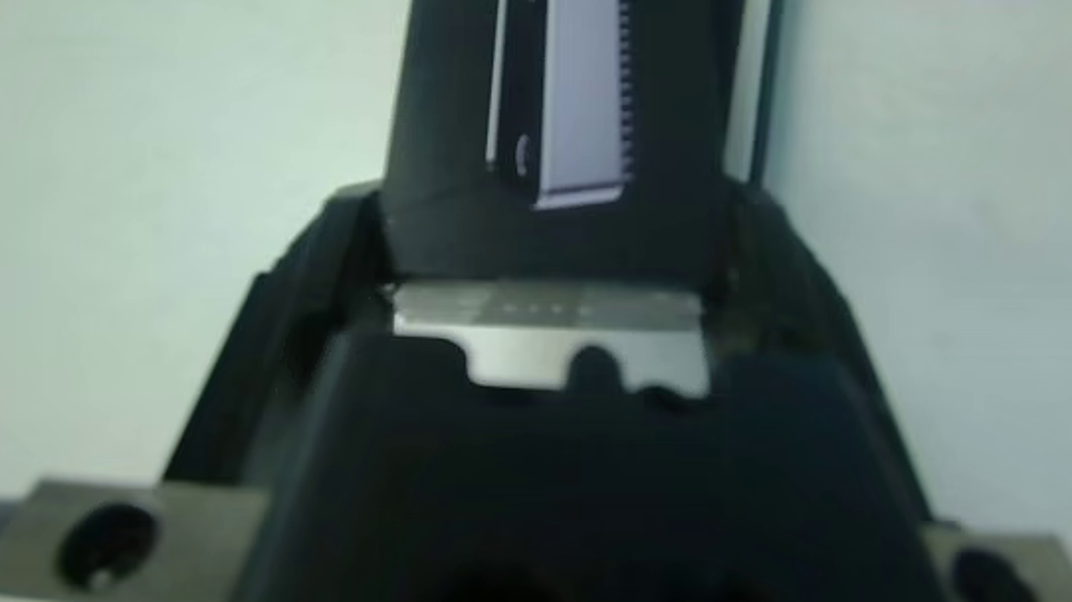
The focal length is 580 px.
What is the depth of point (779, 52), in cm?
17.2
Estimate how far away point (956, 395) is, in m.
0.13
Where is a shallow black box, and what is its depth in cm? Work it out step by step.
Location: (555, 131)
Opposite edges: (408, 35), (711, 46)
Apparent size = √((711 − 408)² + (46 − 35)²) = 303 px
Physical size ≈ 5.4 cm
Distance = focal length × physical size / apparent size = 580 × 5.4 / 303 = 10.3 cm
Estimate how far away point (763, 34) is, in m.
0.15
